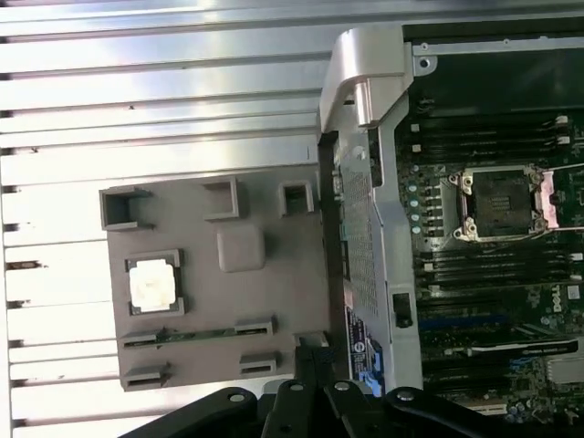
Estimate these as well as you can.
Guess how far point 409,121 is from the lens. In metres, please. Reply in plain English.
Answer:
The camera depth at point 409,121 is 0.364 metres.
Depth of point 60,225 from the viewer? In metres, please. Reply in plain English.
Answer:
Looking through the camera, point 60,225 is about 0.371 metres away.
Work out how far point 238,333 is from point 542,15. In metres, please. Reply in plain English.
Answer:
The distance separating point 238,333 and point 542,15 is roughly 0.469 metres.
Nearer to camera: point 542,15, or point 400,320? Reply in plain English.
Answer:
Measured from the camera, the closer of point 542,15 and point 400,320 is point 400,320.
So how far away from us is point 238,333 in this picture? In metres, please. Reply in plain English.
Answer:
The picture puts point 238,333 at a depth of 0.347 metres.
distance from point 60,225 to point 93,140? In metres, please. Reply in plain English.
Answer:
Between point 60,225 and point 93,140, the distance is 0.094 metres.
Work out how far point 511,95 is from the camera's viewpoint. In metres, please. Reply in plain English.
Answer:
The camera is separated from point 511,95 by 0.315 metres.
